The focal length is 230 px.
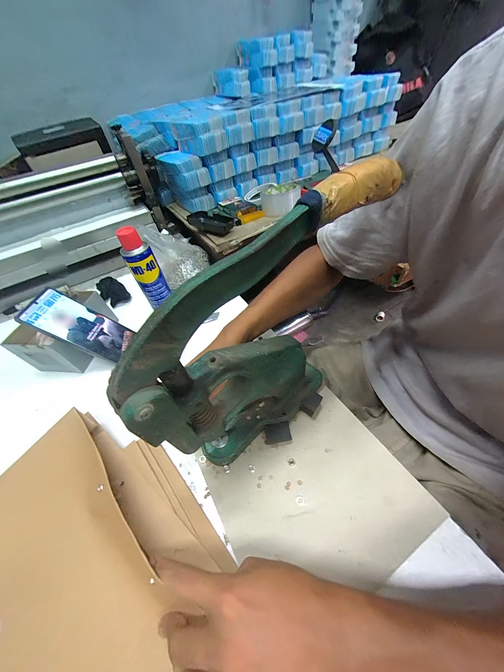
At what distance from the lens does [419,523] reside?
243mm

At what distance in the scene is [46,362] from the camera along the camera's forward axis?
1.347ft

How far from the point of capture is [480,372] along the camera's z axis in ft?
0.887

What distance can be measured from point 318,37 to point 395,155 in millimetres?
1131

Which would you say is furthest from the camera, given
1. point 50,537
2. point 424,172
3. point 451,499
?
point 451,499

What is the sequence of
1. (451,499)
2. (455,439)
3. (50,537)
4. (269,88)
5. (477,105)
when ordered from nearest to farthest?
(477,105), (50,537), (451,499), (455,439), (269,88)

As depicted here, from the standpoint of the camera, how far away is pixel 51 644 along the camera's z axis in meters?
0.212

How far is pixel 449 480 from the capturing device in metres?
0.326

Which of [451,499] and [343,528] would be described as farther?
[451,499]

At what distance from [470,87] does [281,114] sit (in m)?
0.526

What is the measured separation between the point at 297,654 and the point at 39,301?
0.503m

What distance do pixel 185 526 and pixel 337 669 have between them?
0.167m

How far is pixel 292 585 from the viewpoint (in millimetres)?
181

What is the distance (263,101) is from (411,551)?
3.710 feet

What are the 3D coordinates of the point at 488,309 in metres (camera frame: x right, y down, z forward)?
(0.233, -0.026, 0.230)

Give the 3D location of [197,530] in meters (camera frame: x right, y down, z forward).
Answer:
(-0.060, 0.215, 0.258)

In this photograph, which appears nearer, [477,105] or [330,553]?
[477,105]

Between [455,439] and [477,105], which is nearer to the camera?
[477,105]

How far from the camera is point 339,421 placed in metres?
0.322

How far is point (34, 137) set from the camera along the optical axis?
0.669 metres

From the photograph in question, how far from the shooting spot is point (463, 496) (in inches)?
12.06

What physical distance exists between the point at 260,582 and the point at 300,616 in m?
0.033

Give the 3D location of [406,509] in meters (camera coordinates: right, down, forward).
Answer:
(0.166, 0.186, 0.251)
